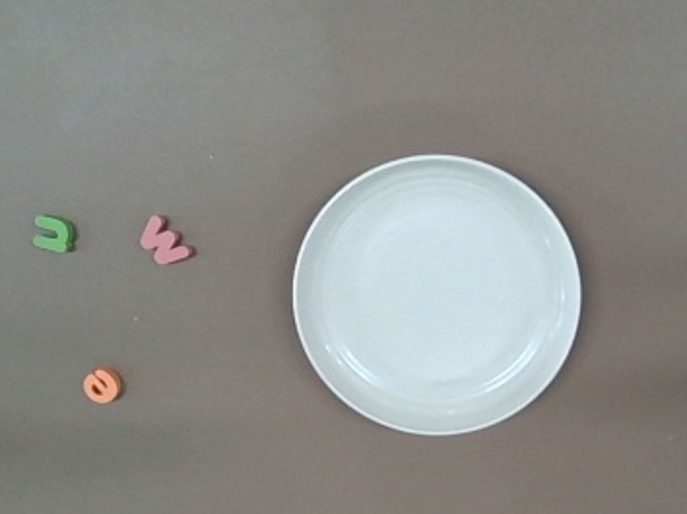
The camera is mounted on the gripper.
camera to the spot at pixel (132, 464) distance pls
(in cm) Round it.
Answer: 60
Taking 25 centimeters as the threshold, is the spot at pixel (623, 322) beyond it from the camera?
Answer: yes
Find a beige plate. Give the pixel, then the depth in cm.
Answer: (437, 293), 53 centimeters
